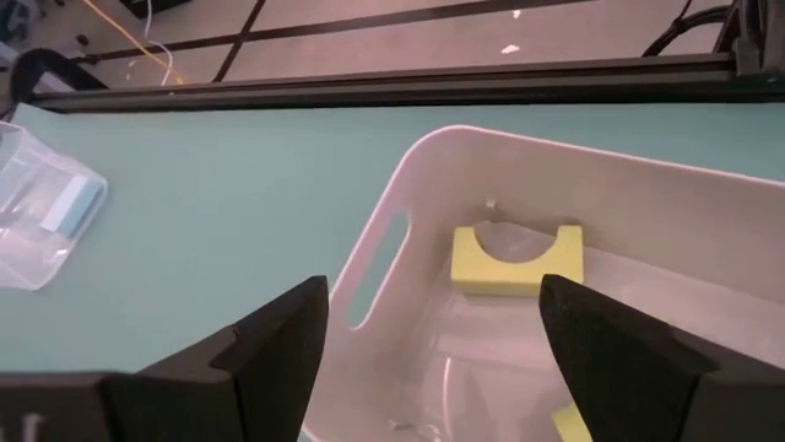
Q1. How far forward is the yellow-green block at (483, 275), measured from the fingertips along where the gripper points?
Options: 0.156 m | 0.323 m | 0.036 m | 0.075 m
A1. 0.075 m

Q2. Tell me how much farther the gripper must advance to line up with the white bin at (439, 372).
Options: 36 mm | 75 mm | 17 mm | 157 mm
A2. 75 mm

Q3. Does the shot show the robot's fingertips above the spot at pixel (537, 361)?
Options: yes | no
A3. yes

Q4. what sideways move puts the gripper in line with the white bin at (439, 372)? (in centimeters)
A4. 1.4 cm right.

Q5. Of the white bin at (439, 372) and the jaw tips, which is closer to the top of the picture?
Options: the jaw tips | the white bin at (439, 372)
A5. the jaw tips

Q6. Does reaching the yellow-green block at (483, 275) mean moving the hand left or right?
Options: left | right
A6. right

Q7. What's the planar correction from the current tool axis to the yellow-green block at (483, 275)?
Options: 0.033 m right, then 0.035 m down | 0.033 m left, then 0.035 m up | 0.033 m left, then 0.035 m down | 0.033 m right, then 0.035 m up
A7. 0.033 m right, then 0.035 m down

